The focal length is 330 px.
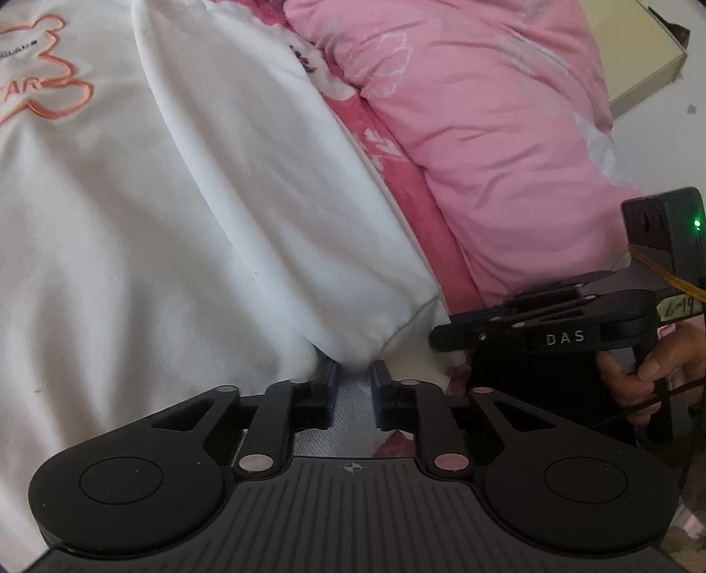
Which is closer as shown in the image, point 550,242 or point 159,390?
point 159,390

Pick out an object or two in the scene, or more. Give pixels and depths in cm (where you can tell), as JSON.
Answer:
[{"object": "white sweatshirt", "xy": [177, 221], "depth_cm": 14.3}, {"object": "pink quilt", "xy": [485, 132], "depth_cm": 26.2}, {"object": "cream box", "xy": [639, 47]}]

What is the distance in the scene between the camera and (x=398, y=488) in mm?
55

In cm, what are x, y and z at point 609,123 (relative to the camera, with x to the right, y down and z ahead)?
(45.2, -29.5, 39.7)

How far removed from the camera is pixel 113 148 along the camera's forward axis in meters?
0.130

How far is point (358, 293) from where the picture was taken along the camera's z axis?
179 mm

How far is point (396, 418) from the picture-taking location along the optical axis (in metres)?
0.097

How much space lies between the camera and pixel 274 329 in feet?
0.494

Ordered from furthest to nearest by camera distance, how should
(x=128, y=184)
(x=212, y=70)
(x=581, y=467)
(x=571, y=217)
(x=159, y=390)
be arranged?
(x=571, y=217) > (x=212, y=70) > (x=128, y=184) > (x=159, y=390) > (x=581, y=467)

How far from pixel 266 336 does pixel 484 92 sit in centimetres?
28.1

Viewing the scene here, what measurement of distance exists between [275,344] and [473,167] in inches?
9.51

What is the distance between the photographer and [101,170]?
0.121m

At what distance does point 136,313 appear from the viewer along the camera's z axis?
11.2 centimetres

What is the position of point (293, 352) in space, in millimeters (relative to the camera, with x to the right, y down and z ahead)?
(-28, 29, 150)

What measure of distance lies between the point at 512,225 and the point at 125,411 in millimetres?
313

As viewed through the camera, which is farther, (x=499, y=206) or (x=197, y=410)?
(x=499, y=206)

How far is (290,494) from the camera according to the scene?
0.172 feet
